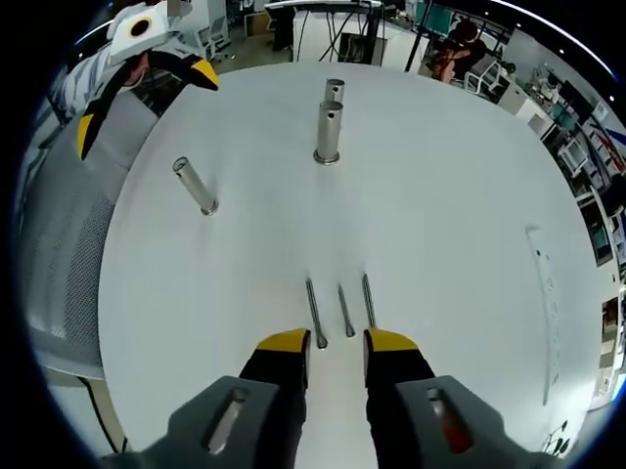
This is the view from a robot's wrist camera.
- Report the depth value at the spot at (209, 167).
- 0.191 m
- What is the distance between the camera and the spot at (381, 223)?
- 0.176 m
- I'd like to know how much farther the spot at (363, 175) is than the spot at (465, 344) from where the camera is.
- 0.061 m
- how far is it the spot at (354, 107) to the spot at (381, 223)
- 0.188 m
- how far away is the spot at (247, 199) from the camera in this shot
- 0.177 m
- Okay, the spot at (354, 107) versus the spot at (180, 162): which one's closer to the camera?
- the spot at (180, 162)
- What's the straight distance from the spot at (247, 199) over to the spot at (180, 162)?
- 0.074 m
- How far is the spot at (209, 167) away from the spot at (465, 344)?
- 0.309 m
